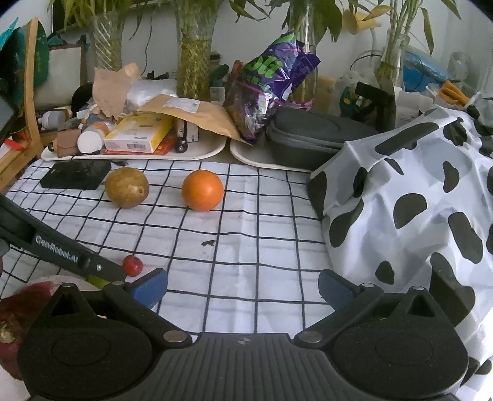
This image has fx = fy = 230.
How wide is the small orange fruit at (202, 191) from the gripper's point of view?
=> 5.1 cm
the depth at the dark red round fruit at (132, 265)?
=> 21.2 cm
